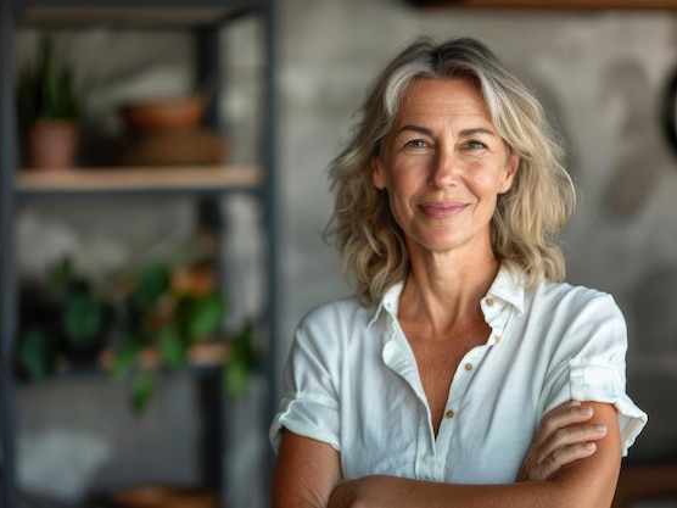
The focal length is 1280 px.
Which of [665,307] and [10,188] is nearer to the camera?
[10,188]

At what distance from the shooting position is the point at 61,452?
14.1 ft

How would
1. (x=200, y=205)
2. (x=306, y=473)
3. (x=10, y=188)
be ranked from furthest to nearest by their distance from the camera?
1. (x=200, y=205)
2. (x=10, y=188)
3. (x=306, y=473)

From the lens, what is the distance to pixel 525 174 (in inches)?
79.0

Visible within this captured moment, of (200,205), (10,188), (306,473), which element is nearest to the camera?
(306,473)

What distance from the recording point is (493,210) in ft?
6.51

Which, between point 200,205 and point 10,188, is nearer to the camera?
point 10,188

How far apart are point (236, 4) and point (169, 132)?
43cm

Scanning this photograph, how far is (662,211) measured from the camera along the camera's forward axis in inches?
183

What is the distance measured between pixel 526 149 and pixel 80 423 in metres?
2.73

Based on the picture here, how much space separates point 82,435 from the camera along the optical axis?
4313 mm

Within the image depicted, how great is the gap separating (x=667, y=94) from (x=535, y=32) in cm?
55

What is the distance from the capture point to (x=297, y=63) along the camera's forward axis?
4.35m

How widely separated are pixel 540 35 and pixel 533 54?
0.07m

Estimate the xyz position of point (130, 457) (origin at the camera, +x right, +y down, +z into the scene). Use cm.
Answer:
(-71, 69, 437)

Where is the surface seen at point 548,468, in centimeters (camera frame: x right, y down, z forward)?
(29, 30, 180)

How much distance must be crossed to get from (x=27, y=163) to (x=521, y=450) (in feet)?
8.56

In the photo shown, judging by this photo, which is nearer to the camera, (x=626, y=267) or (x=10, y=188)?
(x=10, y=188)

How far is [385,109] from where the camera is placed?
1962mm

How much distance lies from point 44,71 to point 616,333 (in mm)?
2470

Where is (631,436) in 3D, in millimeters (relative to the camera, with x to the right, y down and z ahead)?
(430, 268, 1883)

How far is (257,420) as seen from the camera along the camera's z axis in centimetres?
445

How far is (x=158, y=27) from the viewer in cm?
428
